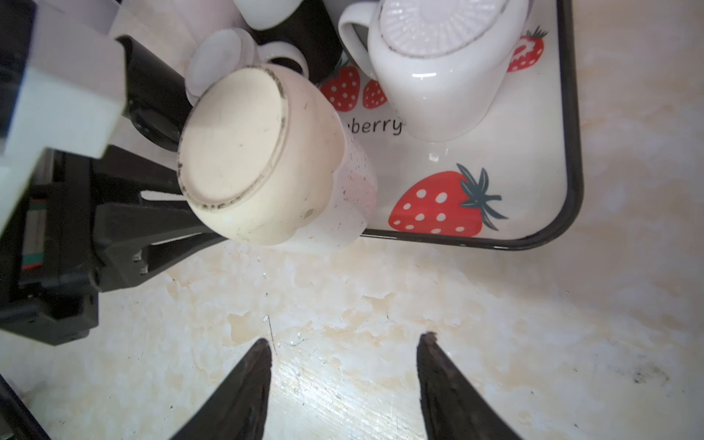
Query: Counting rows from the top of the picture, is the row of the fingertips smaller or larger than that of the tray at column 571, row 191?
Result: larger
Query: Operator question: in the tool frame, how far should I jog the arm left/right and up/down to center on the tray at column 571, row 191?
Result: right: 15.5 cm / up: 2.4 cm
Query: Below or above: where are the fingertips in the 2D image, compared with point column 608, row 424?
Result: above
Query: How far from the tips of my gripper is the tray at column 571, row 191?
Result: roughly 18.0 cm
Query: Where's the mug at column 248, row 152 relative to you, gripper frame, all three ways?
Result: left: 4.0 cm / up: 5.9 cm / forward: 4.8 cm
